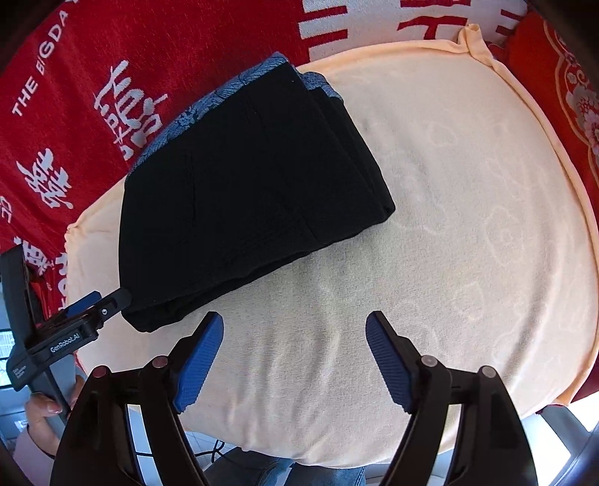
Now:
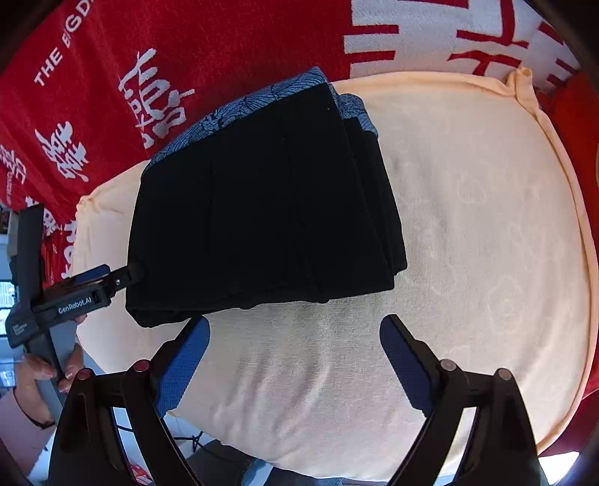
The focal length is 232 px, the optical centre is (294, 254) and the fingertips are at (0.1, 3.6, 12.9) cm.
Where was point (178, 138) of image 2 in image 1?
[156, 139]
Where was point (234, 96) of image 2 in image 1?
[205, 92]
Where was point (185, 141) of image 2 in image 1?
[163, 140]
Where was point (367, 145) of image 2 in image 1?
[336, 111]
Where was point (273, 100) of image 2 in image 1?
[242, 85]
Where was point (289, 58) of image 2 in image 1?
[251, 50]
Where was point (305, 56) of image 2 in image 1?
[265, 46]
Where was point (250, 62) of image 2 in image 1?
[216, 59]
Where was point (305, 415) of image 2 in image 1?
[324, 394]
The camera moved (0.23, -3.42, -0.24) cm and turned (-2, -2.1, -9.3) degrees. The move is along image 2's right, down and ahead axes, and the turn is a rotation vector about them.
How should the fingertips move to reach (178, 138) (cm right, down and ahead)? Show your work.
Same point in image 1: (156, 139)
Lens distortion: too large to triangulate
Depth by eye ≈ 21.4 cm
Right of the camera ≈ -13.1 cm
Down from the camera ≈ -13.1 cm
From the fingertips = (right, down, depth) - fingertips = (-13.1, -13.1, 21.4) - (0.1, 3.6, 12.9) = (-13.2, -16.7, 8.5) cm
Between the fingers? no
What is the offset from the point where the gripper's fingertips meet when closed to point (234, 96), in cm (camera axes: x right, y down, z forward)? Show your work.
Same point in image 1: (205, 92)
Lens distortion: too large to triangulate
Depth by eye ≈ 22.3 cm
Right of the camera ≈ -7.1 cm
Down from the camera ≈ -19.0 cm
From the fingertips = (right, down, depth) - fingertips = (-7.1, -19.0, 22.3) - (0.1, 3.6, 12.9) = (-7.2, -22.6, 9.4) cm
Between the fingers? no
